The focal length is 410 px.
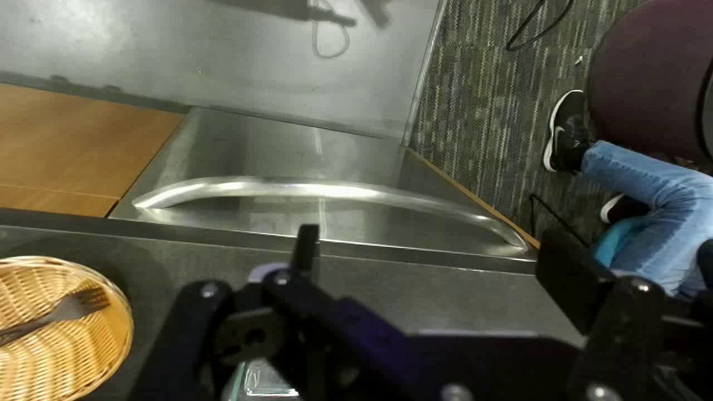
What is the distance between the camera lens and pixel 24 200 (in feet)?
1.541

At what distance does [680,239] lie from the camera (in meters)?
1.114

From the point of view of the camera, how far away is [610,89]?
1.396 meters

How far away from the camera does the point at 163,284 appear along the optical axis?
1.420 feet

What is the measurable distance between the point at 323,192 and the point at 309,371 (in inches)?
17.10

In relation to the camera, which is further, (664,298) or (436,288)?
(436,288)

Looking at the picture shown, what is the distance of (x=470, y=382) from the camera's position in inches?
2.83

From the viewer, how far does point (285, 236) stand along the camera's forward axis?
478mm

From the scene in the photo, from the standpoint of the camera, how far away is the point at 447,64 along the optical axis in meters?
1.339

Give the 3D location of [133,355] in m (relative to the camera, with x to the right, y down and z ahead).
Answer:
(-0.249, 0.173, 0.456)

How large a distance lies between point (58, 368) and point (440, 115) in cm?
124.2

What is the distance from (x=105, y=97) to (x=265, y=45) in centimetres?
46.5

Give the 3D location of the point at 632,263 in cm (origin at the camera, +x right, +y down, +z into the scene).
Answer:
(79.2, 18.1, 117.6)

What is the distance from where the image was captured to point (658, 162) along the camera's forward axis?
1185 millimetres

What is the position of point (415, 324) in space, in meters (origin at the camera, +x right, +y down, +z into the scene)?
(0.076, 0.161, 0.529)

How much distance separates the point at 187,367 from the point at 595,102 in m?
1.697

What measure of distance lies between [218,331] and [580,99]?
1.677 m

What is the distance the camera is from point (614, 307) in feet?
0.321

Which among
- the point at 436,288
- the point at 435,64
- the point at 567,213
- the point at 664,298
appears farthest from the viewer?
the point at 567,213

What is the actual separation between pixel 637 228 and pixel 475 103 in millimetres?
646

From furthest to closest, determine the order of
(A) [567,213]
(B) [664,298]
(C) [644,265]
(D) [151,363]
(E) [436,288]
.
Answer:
(A) [567,213], (C) [644,265], (E) [436,288], (B) [664,298], (D) [151,363]

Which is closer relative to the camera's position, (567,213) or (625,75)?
(625,75)

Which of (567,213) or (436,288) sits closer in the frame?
(436,288)
